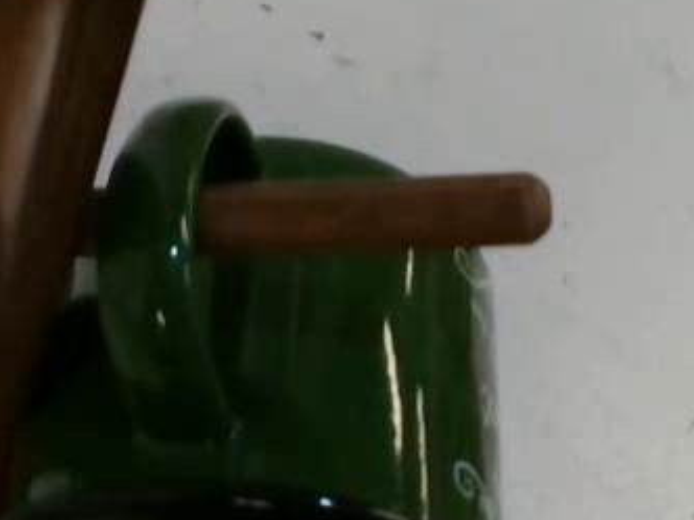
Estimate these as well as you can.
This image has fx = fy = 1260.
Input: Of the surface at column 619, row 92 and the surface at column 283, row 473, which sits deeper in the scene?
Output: The surface at column 619, row 92
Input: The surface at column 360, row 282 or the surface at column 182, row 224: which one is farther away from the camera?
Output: The surface at column 360, row 282
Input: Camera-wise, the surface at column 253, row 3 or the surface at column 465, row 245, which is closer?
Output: The surface at column 465, row 245
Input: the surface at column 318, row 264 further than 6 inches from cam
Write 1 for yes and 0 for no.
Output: 1
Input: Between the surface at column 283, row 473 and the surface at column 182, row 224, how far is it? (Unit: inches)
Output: 1.5 inches
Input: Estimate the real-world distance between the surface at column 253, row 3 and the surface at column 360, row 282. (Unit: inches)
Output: 8.6 inches
